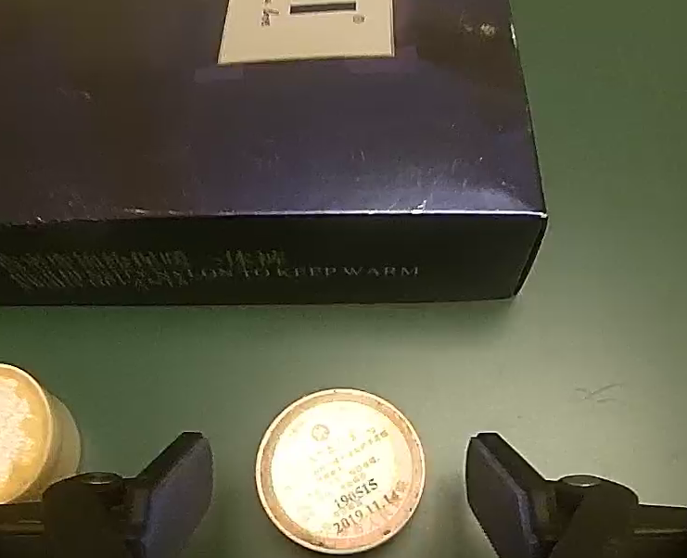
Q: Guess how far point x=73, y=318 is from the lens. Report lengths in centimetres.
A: 20.2 cm.
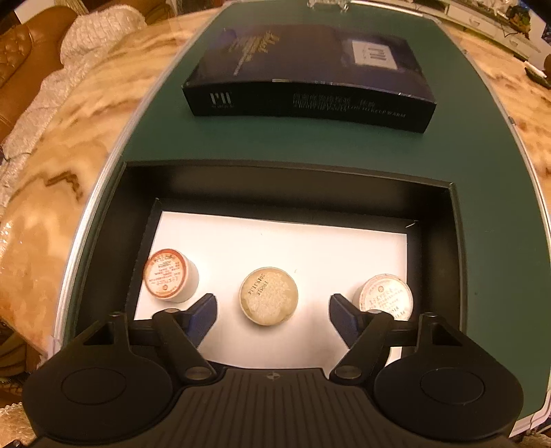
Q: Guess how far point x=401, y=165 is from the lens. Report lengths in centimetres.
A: 22.3 cm.
